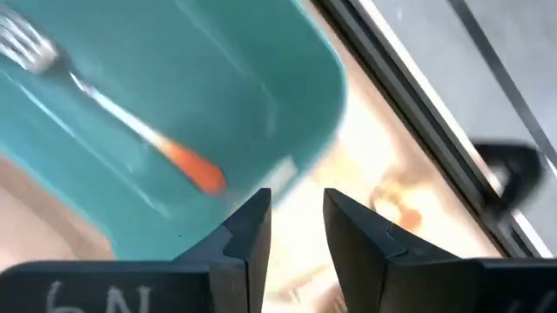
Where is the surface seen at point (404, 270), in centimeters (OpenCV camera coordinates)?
(2.5, 2.3, 5.6)

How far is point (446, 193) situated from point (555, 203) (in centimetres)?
148.2

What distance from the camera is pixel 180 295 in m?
0.034

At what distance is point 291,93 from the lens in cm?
18.9

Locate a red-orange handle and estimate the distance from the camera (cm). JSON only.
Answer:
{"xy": [193, 165], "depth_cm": 19.5}

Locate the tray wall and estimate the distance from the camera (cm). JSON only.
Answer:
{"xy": [260, 78], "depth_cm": 19.8}

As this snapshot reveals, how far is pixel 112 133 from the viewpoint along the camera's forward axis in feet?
0.601

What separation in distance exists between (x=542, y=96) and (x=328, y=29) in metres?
1.747

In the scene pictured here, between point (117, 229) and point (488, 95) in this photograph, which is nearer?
point (117, 229)

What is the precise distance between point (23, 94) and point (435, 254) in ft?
0.742

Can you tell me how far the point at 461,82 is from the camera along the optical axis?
1.238 meters

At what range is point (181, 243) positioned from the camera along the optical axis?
0.194 m

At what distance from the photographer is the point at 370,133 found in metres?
0.235

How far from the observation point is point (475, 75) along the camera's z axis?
1.264 meters

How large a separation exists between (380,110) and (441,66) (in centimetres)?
118.9

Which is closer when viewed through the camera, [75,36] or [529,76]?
[75,36]

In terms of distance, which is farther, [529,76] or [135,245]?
[529,76]

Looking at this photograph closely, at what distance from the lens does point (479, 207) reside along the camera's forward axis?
0.252 m

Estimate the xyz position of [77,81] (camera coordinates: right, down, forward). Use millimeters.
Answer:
(-125, -47, 177)
